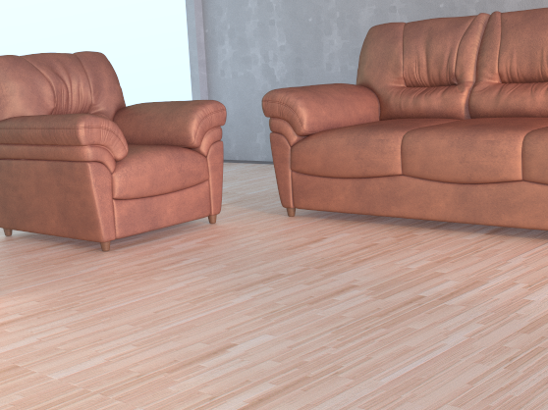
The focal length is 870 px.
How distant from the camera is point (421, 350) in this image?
2403 millimetres

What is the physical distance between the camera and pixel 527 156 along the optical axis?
11.8 ft

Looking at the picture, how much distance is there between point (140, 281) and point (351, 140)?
1340mm

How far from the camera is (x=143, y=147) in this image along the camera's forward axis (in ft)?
13.5

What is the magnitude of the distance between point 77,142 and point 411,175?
58.5 inches

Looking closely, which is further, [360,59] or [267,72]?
[267,72]

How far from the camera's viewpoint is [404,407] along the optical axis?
6.66ft

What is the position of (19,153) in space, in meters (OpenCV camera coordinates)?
(-1.20, -0.24, 4.02)

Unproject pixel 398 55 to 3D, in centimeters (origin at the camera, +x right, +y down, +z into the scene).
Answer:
(66, -80, 472)

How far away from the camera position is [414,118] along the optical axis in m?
4.59

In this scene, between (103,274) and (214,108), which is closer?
(103,274)

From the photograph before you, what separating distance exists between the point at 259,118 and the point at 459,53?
2.52 meters

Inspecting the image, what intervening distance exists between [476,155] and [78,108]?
204 cm

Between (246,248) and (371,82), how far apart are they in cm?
150

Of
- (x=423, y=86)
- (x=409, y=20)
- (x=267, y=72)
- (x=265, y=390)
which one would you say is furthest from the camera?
(x=267, y=72)

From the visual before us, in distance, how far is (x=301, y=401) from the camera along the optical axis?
6.83 feet

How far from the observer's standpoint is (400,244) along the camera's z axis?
3.71 meters

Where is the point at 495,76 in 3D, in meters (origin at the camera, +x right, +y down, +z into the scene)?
(1.08, -0.63, 4.37)

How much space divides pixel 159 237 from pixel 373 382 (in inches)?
82.9

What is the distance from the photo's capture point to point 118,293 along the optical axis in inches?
124

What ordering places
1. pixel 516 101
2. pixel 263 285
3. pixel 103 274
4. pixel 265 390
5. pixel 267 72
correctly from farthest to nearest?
pixel 267 72
pixel 516 101
pixel 103 274
pixel 263 285
pixel 265 390

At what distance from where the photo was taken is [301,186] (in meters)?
4.37

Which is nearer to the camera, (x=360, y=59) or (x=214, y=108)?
(x=214, y=108)
